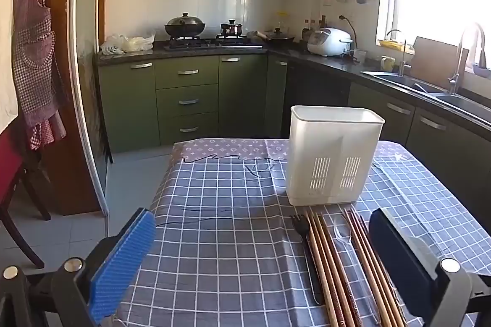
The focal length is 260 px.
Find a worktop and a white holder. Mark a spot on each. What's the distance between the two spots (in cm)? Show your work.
Worktop: at (221, 283), depth ≈ 27.9 cm
White holder: at (332, 153), depth ≈ 38.4 cm
Offset across the image ≈ 22.1 cm
Depth offset = 38.4 − 27.9 = 10.5 cm
Distance = √(offset across the image² + depth offset²) = √(22.1² + 10.5²) = 24.5 cm
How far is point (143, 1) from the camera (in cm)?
179.5
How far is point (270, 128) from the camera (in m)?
2.150
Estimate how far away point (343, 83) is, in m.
1.310
